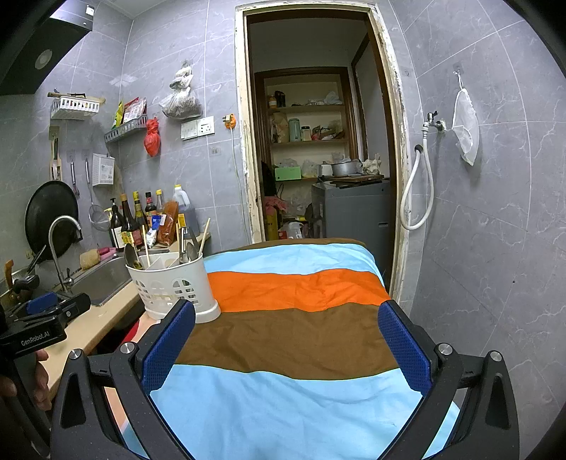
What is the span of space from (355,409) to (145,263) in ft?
1.528

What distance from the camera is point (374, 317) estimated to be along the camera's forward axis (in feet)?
1.125

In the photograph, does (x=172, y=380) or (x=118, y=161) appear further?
(x=118, y=161)

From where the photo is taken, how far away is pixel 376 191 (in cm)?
128.2

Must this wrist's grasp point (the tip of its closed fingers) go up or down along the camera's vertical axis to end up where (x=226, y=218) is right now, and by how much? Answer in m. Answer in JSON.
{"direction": "up", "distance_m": 0.131}

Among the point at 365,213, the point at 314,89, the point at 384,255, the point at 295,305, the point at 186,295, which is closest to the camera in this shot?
the point at 186,295

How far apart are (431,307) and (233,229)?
105.5 centimetres

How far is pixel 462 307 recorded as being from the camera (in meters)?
0.609

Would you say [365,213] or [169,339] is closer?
[169,339]

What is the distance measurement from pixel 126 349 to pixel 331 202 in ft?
4.284

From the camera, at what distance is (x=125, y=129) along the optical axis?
0.757 m

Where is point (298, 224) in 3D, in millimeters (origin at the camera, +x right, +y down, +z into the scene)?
(125, -128, 2014)

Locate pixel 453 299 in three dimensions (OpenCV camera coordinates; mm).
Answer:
(707, 253, 682)

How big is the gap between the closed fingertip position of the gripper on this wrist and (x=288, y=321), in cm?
26.2

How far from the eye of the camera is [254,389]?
22.7 centimetres

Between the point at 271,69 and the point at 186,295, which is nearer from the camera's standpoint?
the point at 186,295

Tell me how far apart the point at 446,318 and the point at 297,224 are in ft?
4.943

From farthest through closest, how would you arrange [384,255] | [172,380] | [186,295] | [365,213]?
[384,255] > [365,213] > [186,295] > [172,380]

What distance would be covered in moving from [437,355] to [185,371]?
32.2 cm

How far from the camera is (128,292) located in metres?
0.487

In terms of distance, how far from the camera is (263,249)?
2.214 feet

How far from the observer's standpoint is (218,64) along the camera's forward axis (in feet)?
2.478

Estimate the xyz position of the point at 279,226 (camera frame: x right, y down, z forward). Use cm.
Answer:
(-4.9, -11.7, 205.2)

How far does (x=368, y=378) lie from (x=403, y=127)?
1010 mm

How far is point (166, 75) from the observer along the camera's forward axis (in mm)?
765

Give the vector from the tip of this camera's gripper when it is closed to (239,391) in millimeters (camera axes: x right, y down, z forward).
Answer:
(-58, 158, 95)

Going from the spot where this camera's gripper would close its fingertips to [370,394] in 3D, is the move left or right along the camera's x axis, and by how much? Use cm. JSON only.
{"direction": "right", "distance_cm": 10.4}
